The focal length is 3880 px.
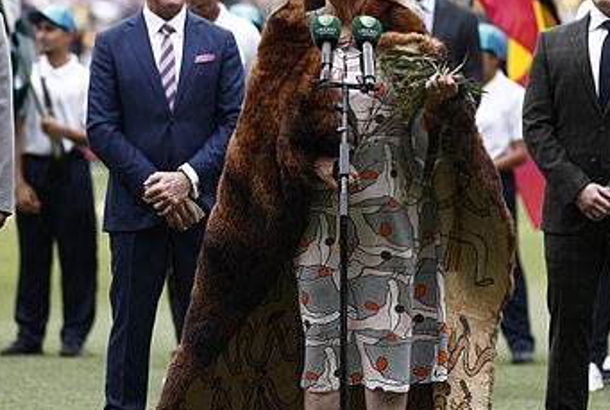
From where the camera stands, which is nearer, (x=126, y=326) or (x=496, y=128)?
(x=126, y=326)

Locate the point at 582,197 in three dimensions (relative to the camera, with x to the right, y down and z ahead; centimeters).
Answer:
(116, -3, 1615)

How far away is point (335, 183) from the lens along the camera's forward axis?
536 inches

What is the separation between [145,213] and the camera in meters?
16.4

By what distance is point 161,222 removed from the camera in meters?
16.4

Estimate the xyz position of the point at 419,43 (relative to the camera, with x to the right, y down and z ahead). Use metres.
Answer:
(0.41, -0.57, 13.80)

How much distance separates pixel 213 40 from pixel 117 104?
507 mm

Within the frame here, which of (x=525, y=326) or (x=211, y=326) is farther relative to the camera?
(x=525, y=326)

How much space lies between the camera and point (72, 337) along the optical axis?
1023 inches

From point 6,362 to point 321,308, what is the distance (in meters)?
11.0

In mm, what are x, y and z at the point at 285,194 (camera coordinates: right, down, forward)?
(-71, -39, 14012)

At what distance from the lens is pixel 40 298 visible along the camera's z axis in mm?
26262

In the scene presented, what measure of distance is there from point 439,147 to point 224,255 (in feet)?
3.03

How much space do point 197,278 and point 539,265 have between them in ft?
81.7

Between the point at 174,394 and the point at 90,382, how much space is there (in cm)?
819

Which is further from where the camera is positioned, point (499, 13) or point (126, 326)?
point (499, 13)

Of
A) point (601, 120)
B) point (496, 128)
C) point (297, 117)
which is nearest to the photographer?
point (297, 117)

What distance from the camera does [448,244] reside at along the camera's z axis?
581 inches

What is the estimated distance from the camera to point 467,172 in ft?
47.3

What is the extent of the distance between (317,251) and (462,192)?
2.59 feet

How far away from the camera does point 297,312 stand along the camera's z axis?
14921mm

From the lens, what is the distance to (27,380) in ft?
75.6

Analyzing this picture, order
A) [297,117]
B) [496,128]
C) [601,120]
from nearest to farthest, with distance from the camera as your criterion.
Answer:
[297,117]
[601,120]
[496,128]
